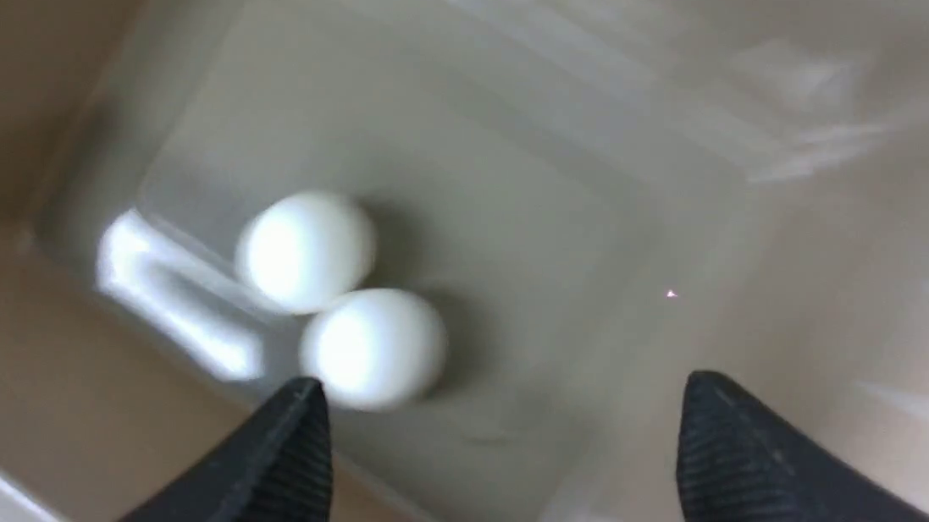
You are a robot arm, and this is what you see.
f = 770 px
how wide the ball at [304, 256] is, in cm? 4.3 cm
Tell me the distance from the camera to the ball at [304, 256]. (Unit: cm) 24.1 cm
